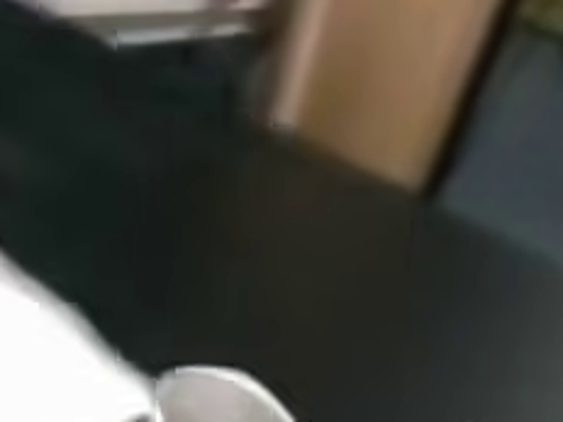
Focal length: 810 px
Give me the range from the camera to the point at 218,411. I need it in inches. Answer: Around 10.4 inches.
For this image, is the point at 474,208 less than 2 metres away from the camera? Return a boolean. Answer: false
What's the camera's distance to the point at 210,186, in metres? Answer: About 0.465 metres.
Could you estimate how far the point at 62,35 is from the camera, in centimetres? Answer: Roughly 63.1 centimetres from the viewpoint.
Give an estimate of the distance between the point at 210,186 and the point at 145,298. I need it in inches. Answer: Around 5.1 inches, point to point.
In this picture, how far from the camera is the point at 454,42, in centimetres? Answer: Around 181.0 centimetres.
